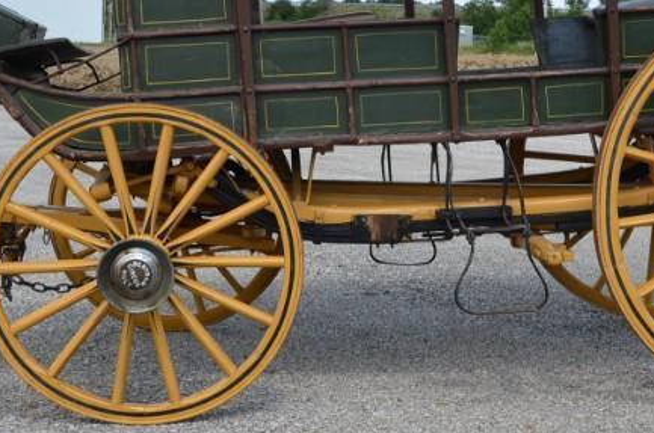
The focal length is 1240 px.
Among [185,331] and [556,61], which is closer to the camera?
[556,61]

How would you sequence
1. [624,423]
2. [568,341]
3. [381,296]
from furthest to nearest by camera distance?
[381,296], [568,341], [624,423]

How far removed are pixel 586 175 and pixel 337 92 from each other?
166cm

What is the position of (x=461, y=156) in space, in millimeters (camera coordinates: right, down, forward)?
(1610, -723, 14755)

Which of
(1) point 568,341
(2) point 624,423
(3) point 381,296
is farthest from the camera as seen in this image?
(3) point 381,296

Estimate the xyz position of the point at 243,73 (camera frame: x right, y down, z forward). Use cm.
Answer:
(-33, -57, 488)

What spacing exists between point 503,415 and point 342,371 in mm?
961

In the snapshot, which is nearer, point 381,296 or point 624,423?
point 624,423

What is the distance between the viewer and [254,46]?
16.1ft

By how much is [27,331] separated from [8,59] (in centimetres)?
179

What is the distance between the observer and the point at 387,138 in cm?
487

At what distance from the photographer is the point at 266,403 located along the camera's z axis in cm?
512

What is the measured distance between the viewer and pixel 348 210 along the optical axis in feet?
16.6

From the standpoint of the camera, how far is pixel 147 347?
245 inches

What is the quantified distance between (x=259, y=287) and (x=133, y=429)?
149 centimetres

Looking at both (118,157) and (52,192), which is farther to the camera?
(52,192)

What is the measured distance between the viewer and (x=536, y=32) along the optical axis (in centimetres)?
550

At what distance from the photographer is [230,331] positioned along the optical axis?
21.2 feet

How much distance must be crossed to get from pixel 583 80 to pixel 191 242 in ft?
5.56

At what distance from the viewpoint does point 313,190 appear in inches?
229

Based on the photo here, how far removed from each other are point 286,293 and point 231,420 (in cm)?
55

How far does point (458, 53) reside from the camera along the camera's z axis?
5010 millimetres

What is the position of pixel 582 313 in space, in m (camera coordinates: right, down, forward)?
(1.37, 0.52, 6.62)
